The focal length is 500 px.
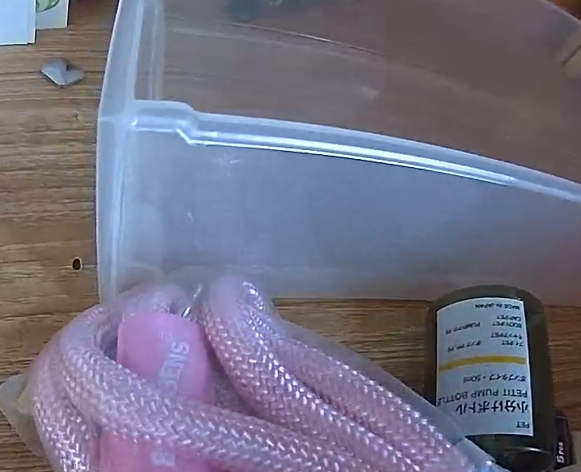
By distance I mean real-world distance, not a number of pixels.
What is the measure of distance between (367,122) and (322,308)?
0.103 meters

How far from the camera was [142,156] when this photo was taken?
0.301 ft

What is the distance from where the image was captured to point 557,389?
0.176 m

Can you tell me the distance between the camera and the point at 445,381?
132 mm

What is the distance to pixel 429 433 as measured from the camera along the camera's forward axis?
8.7cm

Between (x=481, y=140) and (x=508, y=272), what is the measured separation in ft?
0.359

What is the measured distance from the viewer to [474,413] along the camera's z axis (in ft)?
0.397

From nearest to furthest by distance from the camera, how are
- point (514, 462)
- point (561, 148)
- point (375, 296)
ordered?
point (514, 462) → point (375, 296) → point (561, 148)

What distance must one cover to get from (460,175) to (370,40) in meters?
0.179

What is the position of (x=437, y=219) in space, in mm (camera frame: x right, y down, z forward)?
(40, -5, 131)

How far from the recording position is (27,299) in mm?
130

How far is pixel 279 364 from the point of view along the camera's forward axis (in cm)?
9.7

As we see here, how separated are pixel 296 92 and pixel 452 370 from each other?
14.2 cm

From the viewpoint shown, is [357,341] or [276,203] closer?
[276,203]

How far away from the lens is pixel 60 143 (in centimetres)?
16.4

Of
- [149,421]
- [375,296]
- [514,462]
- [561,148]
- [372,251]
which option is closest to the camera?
[149,421]

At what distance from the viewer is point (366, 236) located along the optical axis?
13.5 cm

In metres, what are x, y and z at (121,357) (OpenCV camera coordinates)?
(-0.035, 0.024, 0.097)

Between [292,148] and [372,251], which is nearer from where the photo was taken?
[292,148]

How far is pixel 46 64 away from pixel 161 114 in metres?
0.136

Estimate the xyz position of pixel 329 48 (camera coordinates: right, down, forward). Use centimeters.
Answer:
(2.0, -10.0, 25.1)

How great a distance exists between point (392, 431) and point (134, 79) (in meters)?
0.080

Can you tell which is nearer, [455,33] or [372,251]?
[372,251]
